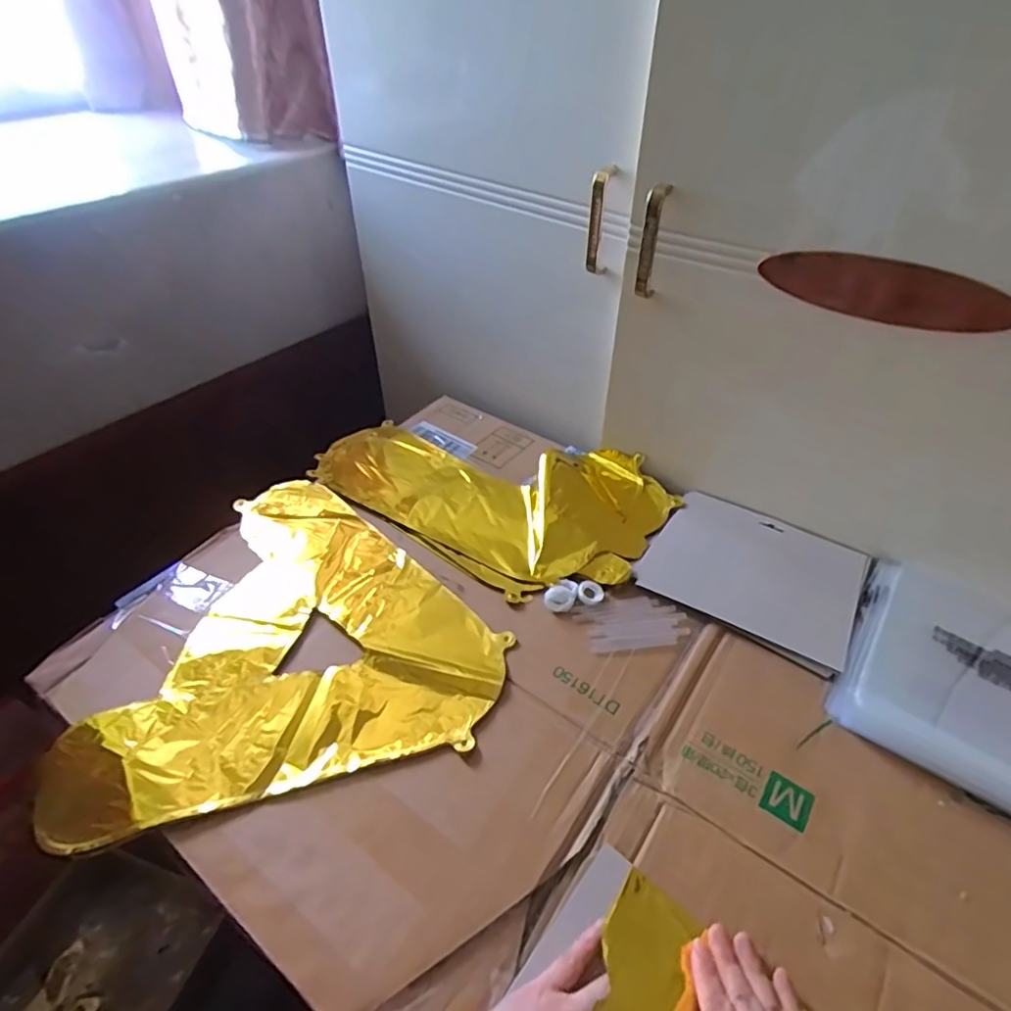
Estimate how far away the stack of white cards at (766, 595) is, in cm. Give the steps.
Opposite edges: (654, 536), (852, 630)
True size ≈ 22.4 cm
Apparent size = √((852 − 654)² + (630 − 536)²) = 219 px
Focal length ≈ 600 px
Depth = focal length × true size ÷ apparent size = 600 × 22.4 ÷ 219 = 61.4 cm
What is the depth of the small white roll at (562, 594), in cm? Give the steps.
Opposite edges: (560, 580), (560, 613)
True size ≈ 3.2 cm
Apparent size = 613 − 580 = 33 px
Depth = focal length × true size ÷ apparent size = 600 × 3.2 ÷ 33 = 58.2 cm
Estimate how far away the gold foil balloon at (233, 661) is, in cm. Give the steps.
Opposite edges: (331, 491), (54, 855)
True size ≈ 42.6 cm
Apparent size = √((331 − 54)² + (855 − 491)²) = 457 px
Depth = focal length × true size ÷ apparent size = 600 × 42.6 ÷ 457 = 55.9 cm
